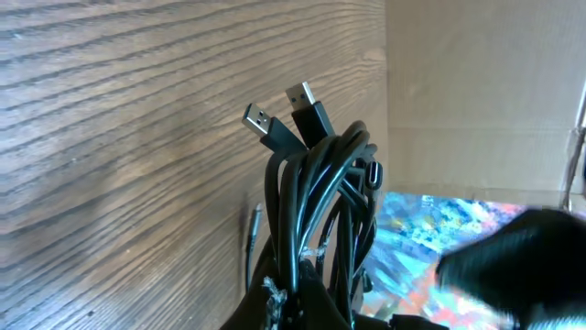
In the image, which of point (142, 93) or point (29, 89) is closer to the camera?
point (29, 89)

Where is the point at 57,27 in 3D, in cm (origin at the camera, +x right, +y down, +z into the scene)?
(-10.0, -5.9, 12.5)

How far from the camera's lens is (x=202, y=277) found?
8.39 inches

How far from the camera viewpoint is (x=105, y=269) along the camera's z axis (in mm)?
150

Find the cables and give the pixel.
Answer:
[320, 183]

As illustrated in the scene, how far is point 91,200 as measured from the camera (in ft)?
0.46

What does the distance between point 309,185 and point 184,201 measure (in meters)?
0.13

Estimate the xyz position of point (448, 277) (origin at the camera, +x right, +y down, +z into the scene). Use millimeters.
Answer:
(76, 55, 146)

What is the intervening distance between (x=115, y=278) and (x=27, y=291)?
0.04m

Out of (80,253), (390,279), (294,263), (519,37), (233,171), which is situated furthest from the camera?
(390,279)

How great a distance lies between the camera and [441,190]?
871 mm

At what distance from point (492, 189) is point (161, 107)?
891 millimetres

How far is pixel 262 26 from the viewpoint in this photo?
0.26 meters

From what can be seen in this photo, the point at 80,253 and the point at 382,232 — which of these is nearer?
the point at 80,253

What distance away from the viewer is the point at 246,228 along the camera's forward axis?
259 millimetres

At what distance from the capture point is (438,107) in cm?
78.4

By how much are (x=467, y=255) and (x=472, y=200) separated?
2.681 feet

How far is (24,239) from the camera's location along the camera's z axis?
0.12m
